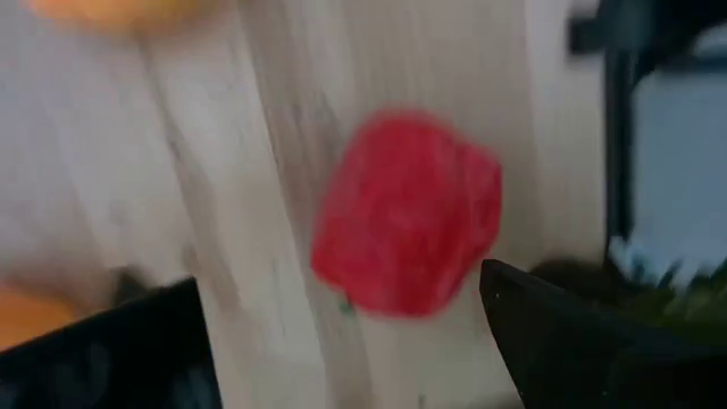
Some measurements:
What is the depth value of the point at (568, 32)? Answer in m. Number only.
0.202
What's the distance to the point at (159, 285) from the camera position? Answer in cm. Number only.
19.1
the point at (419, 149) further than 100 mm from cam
yes
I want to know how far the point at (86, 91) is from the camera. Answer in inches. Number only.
6.7
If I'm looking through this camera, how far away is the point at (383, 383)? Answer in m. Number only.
0.226
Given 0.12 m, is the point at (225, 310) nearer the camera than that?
no
